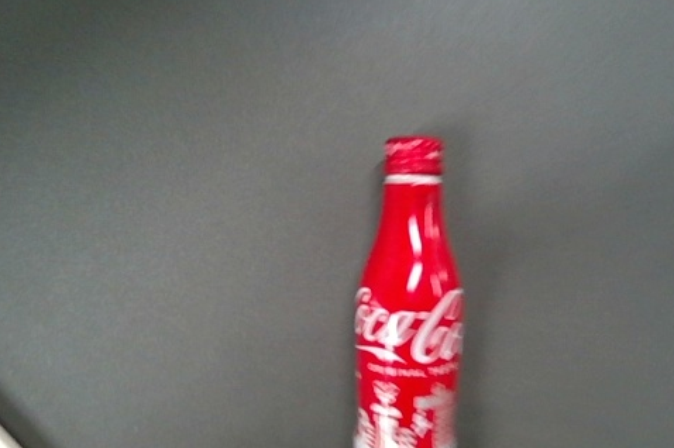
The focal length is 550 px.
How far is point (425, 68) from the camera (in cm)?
27.9
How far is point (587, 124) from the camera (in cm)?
28.7
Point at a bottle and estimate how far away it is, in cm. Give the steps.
Position in the image: (409, 300)
Endpoints: (356, 331), (463, 331)
Apparent size = 463 - 356 = 107 px
True size ~ 5.1 cm
Distance from the camera = focal length * true size / apparent size = 550 * 5.1 / 107 = 26.2 cm
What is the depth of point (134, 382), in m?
0.30
